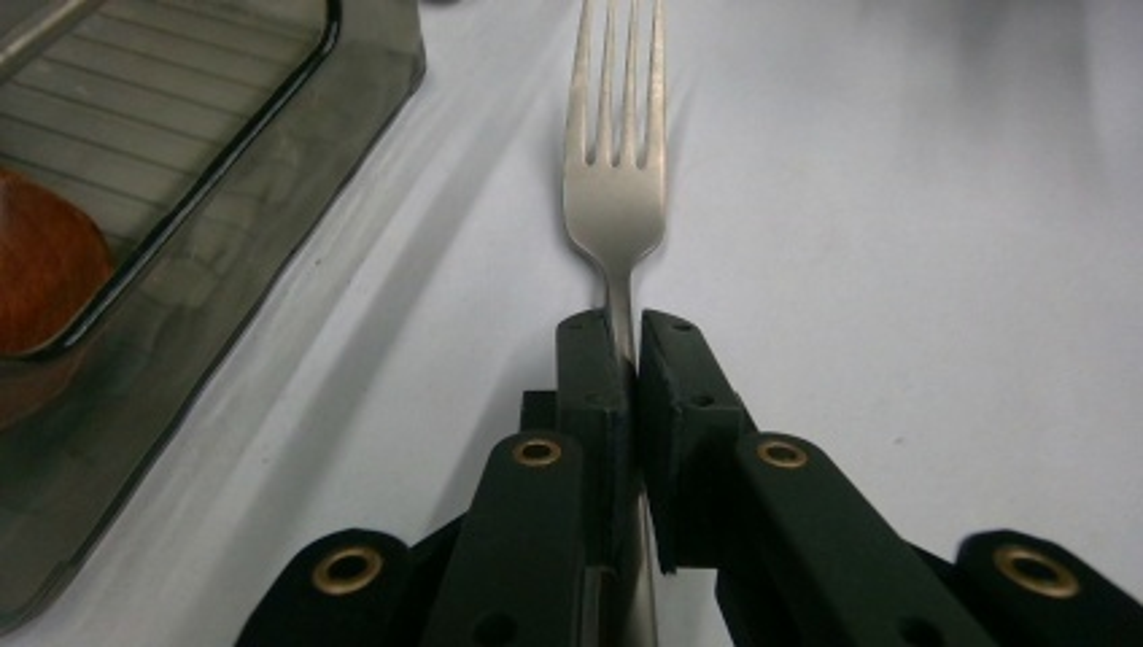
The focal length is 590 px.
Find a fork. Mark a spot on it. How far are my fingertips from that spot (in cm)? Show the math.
Where the fingertips would meet: at (621, 362), depth ≈ 11.4 cm
Fork: at (613, 179), depth ≈ 13.1 cm
Ahead = object depth - fingertip depth = 13.1 - 11.4 = 1.7 cm
Right of the fingertips ≈ 0.0 cm
Down from the fingertips ≈ -4.0 cm
Straight-line distance = sqrt(ahead^2 + right^2 + down^2) = sqrt(1.7^2 + 0.0^2 + (-4.0)^2) = 4.3 cm
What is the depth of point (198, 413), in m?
0.11
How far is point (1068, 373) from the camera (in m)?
0.12
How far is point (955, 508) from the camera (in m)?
0.11
